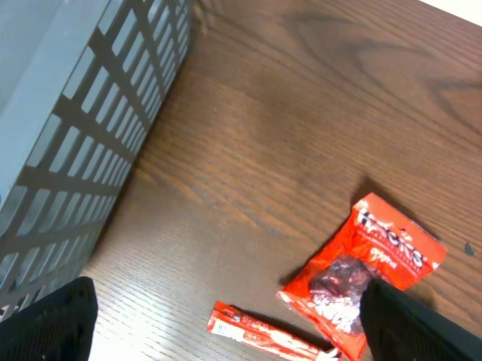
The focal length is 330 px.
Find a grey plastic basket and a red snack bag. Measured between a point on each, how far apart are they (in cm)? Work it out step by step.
Grey plastic basket: at (59, 70), depth ≈ 12.1 cm
Red snack bag: at (381, 247), depth ≈ 34.8 cm
Gap across the image ≈ 25.4 cm
Depth gap = 34.8 - 12.1 = 22.7 cm
Distance = sqrt(gap across the image^2 + depth gap^2) = sqrt(25.4^2 + 22.7^2) = 34.1 cm
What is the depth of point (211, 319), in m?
0.362
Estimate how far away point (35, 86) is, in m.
0.120
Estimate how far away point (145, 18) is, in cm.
20.0
